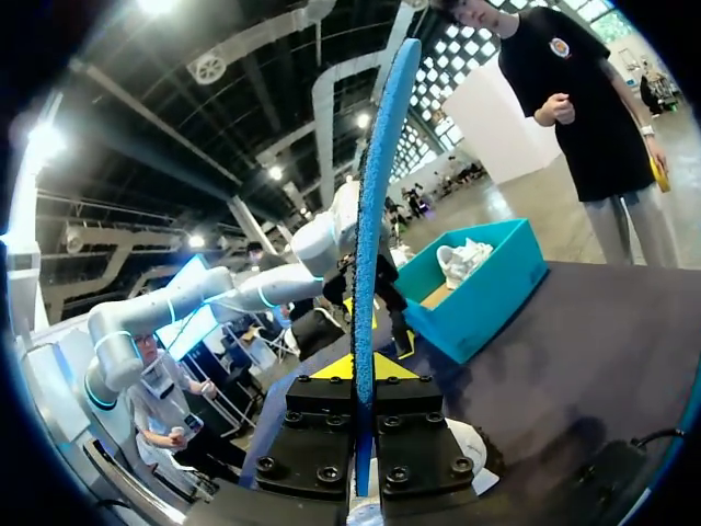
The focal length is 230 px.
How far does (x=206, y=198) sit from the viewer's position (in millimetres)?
5329

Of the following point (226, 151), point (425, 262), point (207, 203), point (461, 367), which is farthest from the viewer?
point (207, 203)

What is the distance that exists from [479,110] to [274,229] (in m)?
7.272

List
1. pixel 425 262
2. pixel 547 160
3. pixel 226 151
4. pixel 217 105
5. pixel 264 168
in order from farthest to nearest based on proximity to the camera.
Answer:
pixel 264 168 → pixel 226 151 → pixel 547 160 → pixel 217 105 → pixel 425 262

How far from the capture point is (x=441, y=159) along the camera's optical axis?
6.756 meters

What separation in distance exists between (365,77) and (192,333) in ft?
22.950

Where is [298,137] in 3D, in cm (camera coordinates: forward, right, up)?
(575.5, -197.0, 385.9)

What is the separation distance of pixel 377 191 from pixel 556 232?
2.577 metres

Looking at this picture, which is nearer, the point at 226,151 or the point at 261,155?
the point at 226,151

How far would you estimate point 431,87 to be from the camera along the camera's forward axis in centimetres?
513.5

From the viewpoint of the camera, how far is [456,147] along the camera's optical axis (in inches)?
244.25

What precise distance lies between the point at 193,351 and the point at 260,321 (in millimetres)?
2081

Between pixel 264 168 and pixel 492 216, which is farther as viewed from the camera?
pixel 264 168

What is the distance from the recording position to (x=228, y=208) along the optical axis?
6327mm

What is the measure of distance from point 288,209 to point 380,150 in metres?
8.116

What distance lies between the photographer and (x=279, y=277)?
0.554m

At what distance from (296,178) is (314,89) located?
3416 millimetres

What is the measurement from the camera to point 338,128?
6.522 meters

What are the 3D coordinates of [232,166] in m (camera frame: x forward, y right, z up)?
(5.197, -3.717, 2.889)

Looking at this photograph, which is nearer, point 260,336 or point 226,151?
point 260,336

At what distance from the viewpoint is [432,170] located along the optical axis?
7.003 m

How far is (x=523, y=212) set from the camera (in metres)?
2.743

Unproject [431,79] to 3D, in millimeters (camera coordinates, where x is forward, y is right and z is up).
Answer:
(4891, 1925, 5613)
